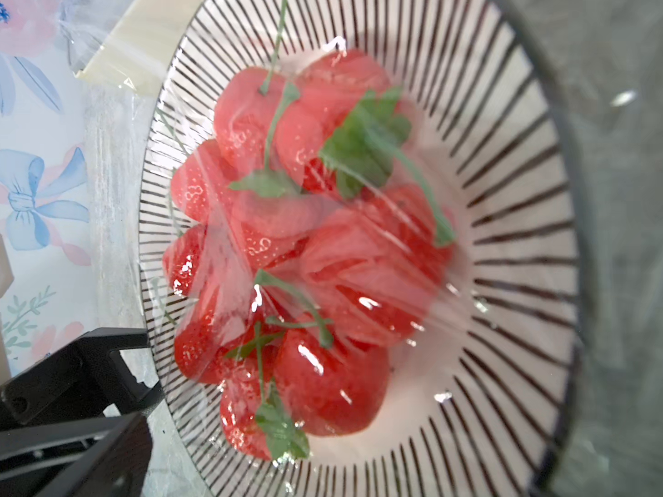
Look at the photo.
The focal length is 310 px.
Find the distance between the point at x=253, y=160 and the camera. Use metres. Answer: That's 0.110 metres.
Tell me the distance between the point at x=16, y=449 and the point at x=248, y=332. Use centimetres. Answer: I'd say 8.3 centimetres.
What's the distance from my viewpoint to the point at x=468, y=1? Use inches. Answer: About 3.6 inches from the camera.
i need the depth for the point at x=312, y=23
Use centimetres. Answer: The camera is 12.4 centimetres from the point at x=312, y=23.
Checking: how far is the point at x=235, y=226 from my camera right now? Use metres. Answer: 0.116 metres, roughly.
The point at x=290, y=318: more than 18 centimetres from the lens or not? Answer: No
